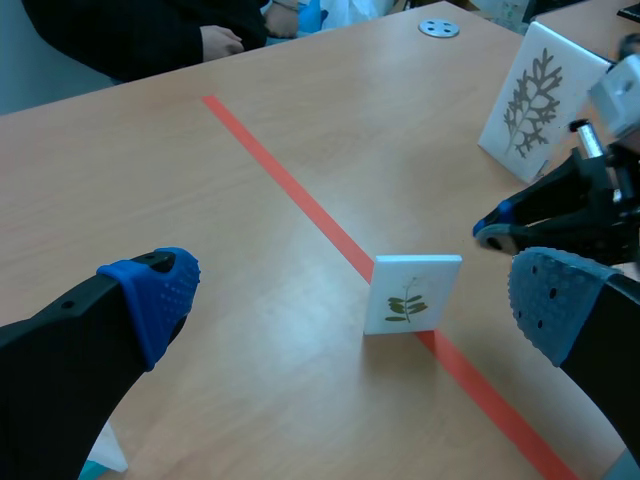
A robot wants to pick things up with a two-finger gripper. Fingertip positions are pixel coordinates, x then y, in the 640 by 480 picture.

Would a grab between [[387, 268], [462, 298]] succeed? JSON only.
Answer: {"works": false, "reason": "slips"}

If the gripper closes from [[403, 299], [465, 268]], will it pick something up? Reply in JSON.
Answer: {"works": false, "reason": "slips"}

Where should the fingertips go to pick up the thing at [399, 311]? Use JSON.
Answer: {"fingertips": [[359, 280], [461, 285]]}

